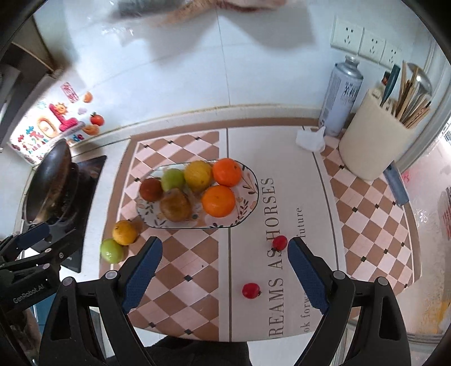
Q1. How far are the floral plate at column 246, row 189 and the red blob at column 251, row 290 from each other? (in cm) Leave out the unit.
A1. 20.3

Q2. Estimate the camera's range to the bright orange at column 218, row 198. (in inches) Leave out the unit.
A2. 12.5

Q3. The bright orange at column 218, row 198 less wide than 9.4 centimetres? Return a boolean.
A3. True

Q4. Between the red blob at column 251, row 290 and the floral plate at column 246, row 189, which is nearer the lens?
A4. red blob

